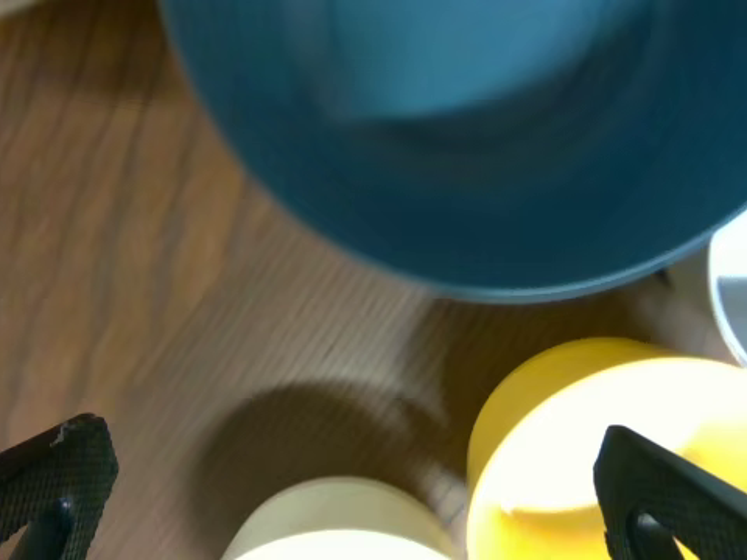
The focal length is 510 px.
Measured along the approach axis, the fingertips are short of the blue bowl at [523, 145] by 4.5 inches.
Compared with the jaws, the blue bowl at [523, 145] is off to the right.
